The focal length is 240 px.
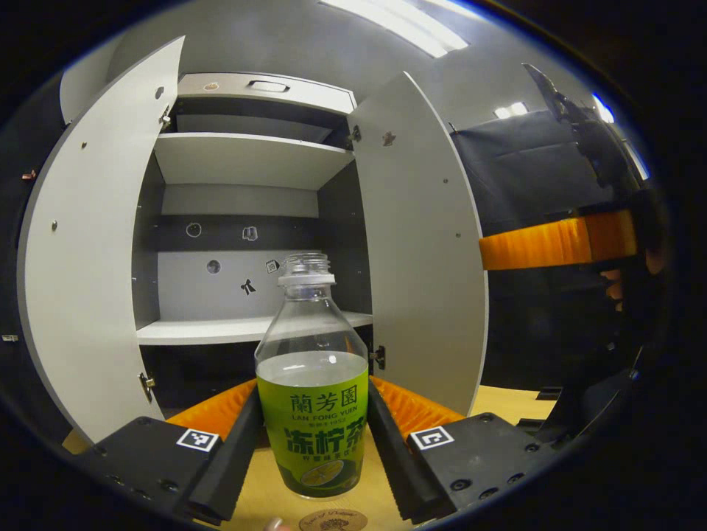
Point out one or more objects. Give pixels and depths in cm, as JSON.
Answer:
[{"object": "bottle", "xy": [314, 398], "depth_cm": 9.1}]

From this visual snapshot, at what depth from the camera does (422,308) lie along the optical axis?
39.0 centimetres

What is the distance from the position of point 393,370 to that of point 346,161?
589 millimetres

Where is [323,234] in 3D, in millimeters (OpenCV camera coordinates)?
(-93, -113, 738)

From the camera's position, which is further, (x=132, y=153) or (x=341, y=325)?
(x=132, y=153)

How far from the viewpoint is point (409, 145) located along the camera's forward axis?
383 mm

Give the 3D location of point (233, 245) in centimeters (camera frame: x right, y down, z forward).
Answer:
(-34.2, -6.8, 61.4)

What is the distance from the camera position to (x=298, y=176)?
64.6 cm

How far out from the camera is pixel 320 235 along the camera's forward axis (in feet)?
2.48

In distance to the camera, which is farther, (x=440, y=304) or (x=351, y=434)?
(x=440, y=304)

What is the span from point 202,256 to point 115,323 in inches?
16.38

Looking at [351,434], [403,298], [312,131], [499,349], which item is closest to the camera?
[351,434]

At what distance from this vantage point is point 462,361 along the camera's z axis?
0.31m

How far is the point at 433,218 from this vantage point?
36.4cm

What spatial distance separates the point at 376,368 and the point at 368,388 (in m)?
0.41

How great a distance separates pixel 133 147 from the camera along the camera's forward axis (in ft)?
0.64

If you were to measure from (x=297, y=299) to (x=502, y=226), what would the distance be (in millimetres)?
1126

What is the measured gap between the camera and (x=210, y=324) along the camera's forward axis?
0.47m
